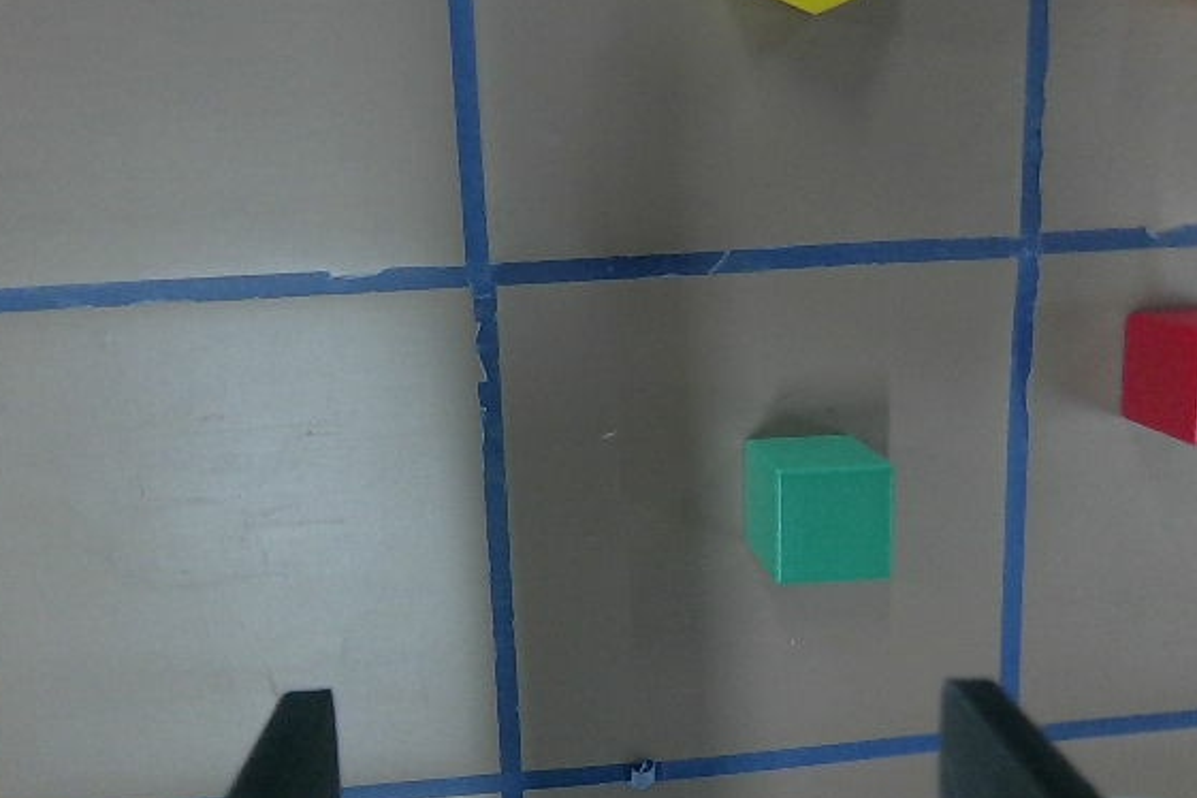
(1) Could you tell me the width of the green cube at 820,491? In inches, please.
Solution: 2.4
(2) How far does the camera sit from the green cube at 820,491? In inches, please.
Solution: 15.6
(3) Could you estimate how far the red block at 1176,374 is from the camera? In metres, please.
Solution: 0.417
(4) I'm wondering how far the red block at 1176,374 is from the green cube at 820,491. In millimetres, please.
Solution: 164
